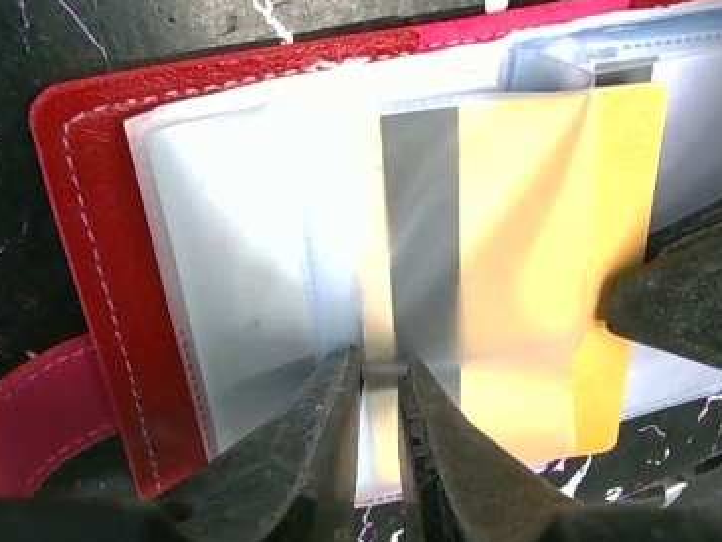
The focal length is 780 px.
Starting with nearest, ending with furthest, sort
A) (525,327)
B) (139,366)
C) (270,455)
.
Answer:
(270,455) < (139,366) < (525,327)

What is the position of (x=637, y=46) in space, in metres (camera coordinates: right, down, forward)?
(0.048, -0.039, 0.132)

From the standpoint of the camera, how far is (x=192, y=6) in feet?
0.355

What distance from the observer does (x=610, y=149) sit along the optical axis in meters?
0.131

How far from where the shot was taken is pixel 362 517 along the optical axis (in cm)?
18.1

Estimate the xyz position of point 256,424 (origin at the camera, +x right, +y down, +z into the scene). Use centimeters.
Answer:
(-1.9, 2.8, 14.2)

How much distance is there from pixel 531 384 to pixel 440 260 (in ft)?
0.123

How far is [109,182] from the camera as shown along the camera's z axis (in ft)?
0.363

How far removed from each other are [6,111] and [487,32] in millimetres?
73

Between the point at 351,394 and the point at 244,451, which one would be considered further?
the point at 351,394

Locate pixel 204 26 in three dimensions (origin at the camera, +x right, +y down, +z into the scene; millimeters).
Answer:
(-22, -35, 110)

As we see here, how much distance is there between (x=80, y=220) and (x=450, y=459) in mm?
62

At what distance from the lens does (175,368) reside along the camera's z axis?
0.130 metres

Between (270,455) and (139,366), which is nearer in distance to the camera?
(270,455)

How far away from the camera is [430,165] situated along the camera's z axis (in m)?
0.127

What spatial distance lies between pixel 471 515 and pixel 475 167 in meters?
0.068

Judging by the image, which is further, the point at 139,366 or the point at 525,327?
the point at 525,327

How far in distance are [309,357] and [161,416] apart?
1.08 inches

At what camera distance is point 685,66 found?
13.6 cm

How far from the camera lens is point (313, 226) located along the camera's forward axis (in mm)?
126

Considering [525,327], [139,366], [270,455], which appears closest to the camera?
[270,455]

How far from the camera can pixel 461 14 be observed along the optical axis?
12.6 cm
